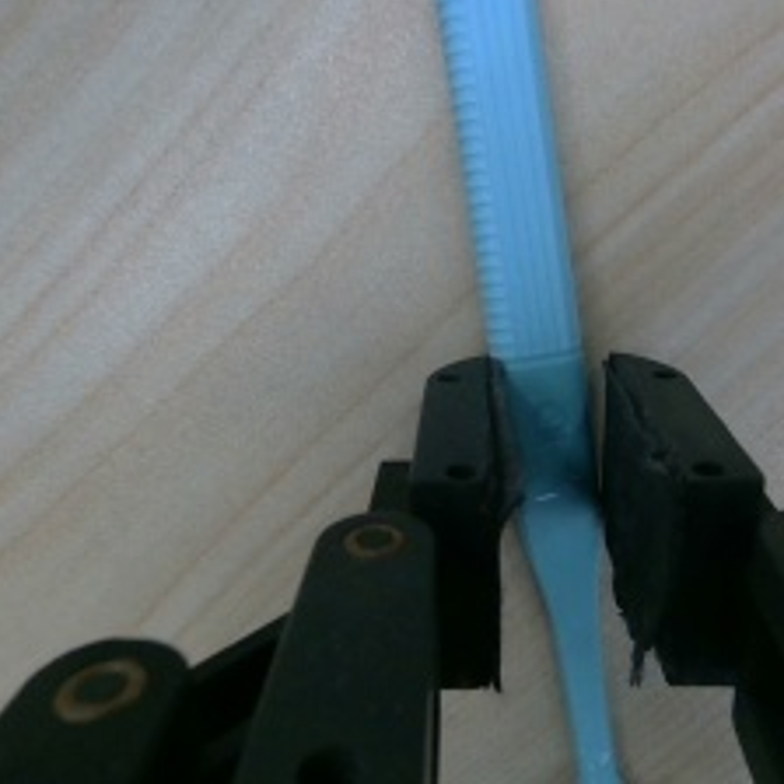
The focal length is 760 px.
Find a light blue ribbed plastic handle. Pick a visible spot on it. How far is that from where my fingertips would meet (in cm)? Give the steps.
Where the fingertips would meet: pixel (554, 414), depth ≈ 11.4 cm
Light blue ribbed plastic handle: pixel (547, 351), depth ≈ 9.2 cm
Forward = object depth − fingertip depth = 9.2 − 11.4 = -2.2 cm
Right of the fingertips ≈ -0.3 cm
Down from the fingertips ≈ -0.9 cm
Distance = √(forward² + right² + down²) = √((-2.2)² + (-0.3)² + (-0.9)²) = 2.4 cm
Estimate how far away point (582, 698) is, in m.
0.119
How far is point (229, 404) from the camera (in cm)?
11.2
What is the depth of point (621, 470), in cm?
8.5
